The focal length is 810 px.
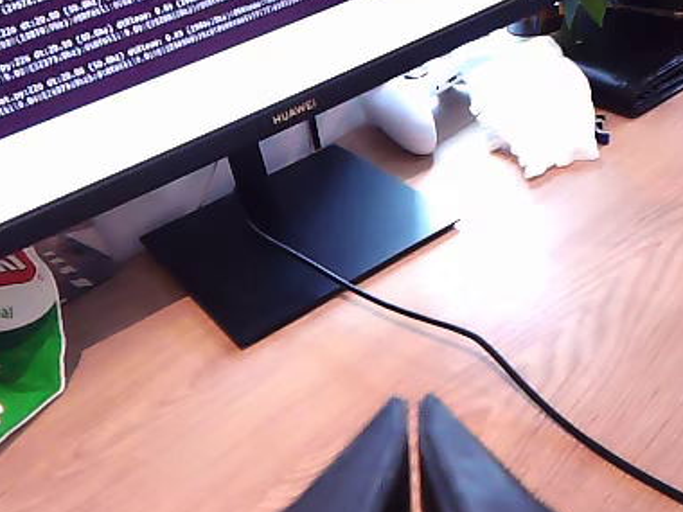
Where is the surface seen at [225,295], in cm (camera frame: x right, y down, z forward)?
(-8.0, 2.7, 56.7)

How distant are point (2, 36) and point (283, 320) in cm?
23.0

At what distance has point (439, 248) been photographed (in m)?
0.569

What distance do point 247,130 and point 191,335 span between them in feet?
0.470

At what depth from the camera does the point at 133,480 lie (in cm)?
45.1

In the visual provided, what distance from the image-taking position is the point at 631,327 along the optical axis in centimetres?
46.2

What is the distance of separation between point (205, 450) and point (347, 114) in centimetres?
37.2

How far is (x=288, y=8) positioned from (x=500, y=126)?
21.4 centimetres

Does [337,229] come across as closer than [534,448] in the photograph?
No

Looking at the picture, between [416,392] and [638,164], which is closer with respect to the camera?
[416,392]

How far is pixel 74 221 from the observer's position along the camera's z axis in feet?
1.562

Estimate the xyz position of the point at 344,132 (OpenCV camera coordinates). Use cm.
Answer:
(0.3, -11.4, 74.1)

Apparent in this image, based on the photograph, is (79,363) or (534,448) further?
(79,363)

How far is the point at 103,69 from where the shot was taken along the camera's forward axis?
0.456m

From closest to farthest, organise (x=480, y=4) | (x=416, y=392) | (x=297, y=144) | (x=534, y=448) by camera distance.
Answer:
(x=534, y=448) < (x=416, y=392) < (x=480, y=4) < (x=297, y=144)

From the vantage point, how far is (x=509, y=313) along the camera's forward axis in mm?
497

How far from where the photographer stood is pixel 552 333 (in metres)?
0.473

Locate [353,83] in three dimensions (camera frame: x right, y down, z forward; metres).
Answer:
(0.008, -0.115, 0.538)

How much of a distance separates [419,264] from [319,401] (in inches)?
5.37

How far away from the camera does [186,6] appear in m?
0.467

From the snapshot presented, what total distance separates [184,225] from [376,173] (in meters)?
0.160

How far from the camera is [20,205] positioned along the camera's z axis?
1.497 feet

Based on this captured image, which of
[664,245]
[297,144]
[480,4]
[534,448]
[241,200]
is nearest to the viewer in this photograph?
[534,448]
